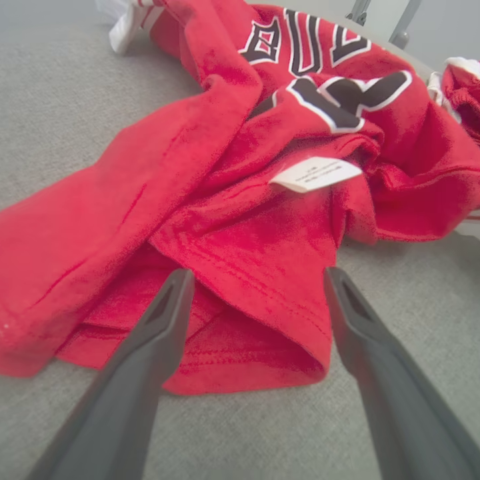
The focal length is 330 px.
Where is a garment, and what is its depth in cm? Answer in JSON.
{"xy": [41, 281], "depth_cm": 11.5}
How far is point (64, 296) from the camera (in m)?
0.11
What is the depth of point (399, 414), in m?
0.06
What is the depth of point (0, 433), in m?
0.11
